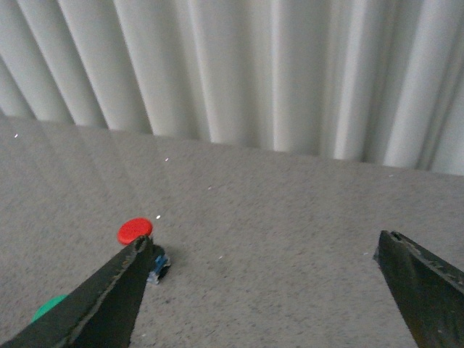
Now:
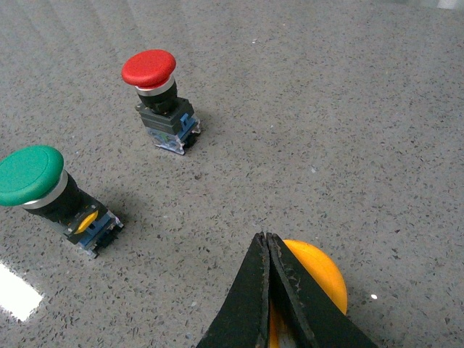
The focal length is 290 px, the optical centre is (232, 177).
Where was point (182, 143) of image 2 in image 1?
[157, 276]
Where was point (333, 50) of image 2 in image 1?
[264, 193]
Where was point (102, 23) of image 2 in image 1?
[96, 172]
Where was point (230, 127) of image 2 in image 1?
[191, 260]
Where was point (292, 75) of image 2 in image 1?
[235, 215]
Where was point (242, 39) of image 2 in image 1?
[201, 186]
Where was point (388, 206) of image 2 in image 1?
[295, 315]
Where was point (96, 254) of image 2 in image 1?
out of view
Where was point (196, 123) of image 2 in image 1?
[166, 260]
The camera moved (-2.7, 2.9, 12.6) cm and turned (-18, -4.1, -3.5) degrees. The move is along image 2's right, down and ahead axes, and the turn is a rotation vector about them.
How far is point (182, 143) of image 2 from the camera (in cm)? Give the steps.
Same point in image 1: (157, 276)
Lens distortion: small
Corrected for the turn = (157, 276) rotated by (18, 4.1, 3.5) degrees = (179, 177)
Disparity in y = 177 - 143 = 34 px
Pixels from centre = 177 - 177 = 0 px
Depth = (focal length · move down - pixels from centre · move ahead) / disparity = (290 · 2.9 - 0 · 12.6) / 34 = (841 - 0) / 34 = 841 / 34 = 24.7 cm
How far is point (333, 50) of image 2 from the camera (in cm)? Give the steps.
Same point in image 1: (264, 193)
Lens distortion: small
Corrected for the turn = (264, 193) rotated by (18, 4.1, 3.5) degrees = (289, 103)
Disparity in y = 103 - 50 = 53 px
Pixels from centre = 103 - 177 = -74 px
Depth = (focal length · move down - pixels from centre · move ahead) / disparity = (290 · 2.9 - (-74) · 12.6) / 53 = (841 - (-932.4)) / 53 = 1773.4 / 53 = 33.5 cm
